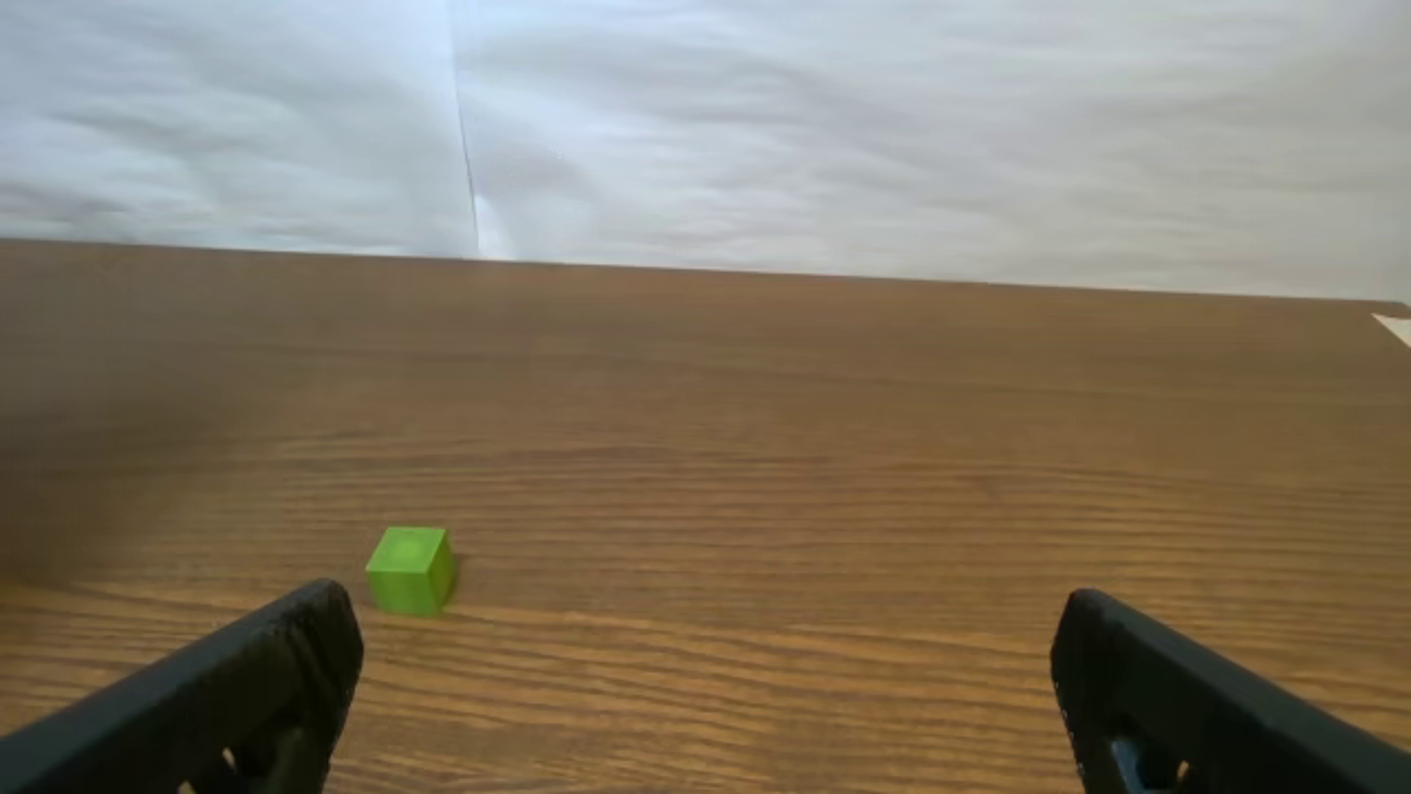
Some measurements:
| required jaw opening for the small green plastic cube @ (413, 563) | 1.4 inches |
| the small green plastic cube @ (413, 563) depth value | 11.8 inches |
